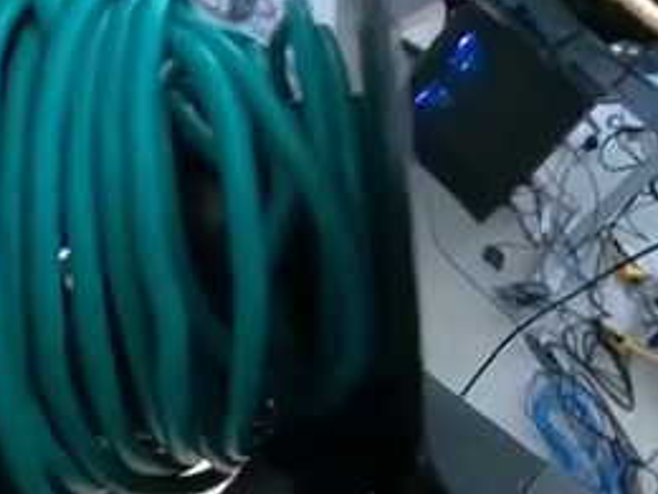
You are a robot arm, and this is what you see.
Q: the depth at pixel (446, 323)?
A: Approx. 198.8 centimeters.
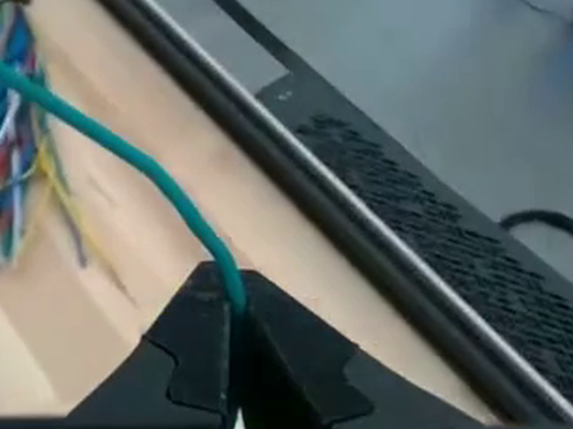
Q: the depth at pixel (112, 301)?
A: Approx. 31.2 centimeters.
